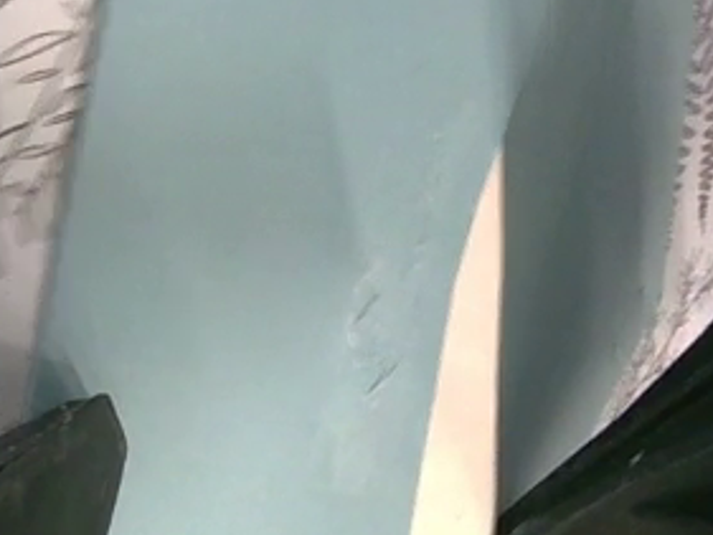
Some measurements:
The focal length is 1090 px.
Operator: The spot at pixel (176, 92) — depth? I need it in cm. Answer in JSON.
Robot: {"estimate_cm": 15.1}
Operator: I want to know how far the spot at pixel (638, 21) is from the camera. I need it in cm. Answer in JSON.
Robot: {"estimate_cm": 23.1}
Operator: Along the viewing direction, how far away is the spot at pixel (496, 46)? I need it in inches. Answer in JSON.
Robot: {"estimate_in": 7.8}
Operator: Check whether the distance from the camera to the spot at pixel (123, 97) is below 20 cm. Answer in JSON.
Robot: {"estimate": true}
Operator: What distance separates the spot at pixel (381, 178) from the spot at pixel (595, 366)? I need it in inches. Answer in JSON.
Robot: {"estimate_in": 3.9}
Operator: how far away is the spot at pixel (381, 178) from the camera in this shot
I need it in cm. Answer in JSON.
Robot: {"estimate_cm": 18.3}
